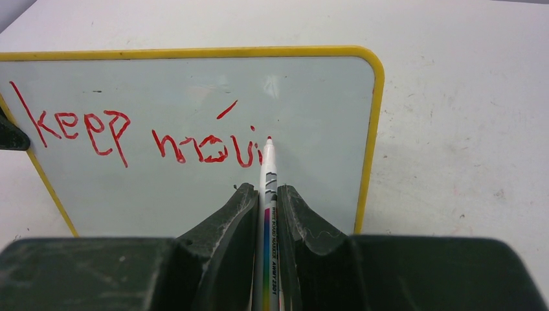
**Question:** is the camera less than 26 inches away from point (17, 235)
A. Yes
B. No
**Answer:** A

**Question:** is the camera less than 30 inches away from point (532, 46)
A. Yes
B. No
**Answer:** A

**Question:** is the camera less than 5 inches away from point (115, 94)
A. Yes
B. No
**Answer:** B

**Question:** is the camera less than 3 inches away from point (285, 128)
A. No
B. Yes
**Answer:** A

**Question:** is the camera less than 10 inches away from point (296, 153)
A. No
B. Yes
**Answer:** B

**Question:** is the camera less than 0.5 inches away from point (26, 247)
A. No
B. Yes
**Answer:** A

